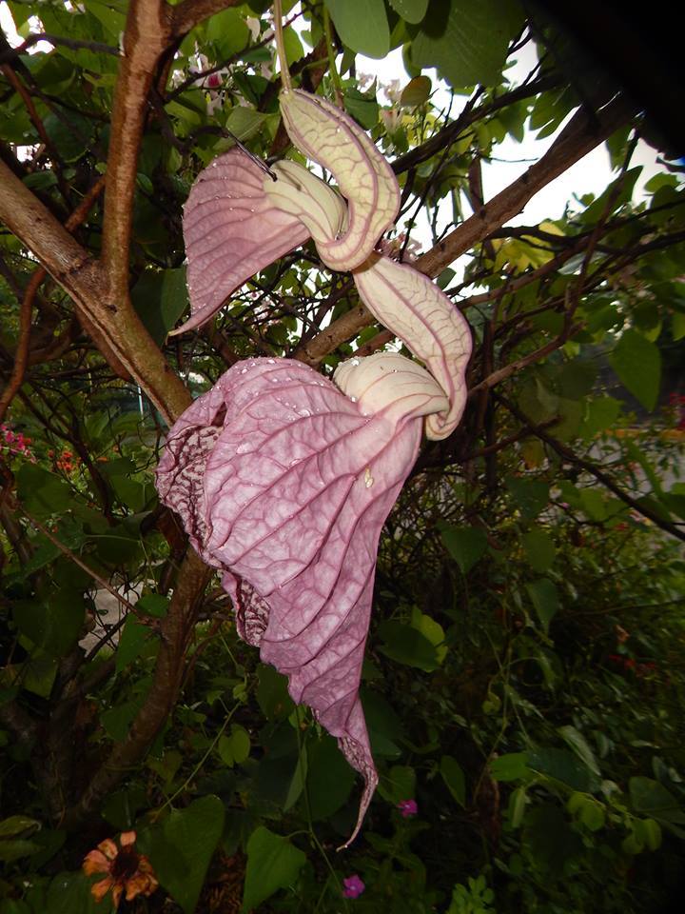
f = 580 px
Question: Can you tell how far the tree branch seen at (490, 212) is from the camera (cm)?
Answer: 28.8 centimeters

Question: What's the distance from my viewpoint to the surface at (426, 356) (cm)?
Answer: 20.5 centimeters

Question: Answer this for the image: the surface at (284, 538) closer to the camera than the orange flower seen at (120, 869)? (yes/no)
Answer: yes

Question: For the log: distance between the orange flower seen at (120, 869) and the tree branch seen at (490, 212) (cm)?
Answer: 53.1 centimeters

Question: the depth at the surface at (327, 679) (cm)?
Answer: 17.8 centimeters

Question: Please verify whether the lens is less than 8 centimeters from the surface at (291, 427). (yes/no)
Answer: no

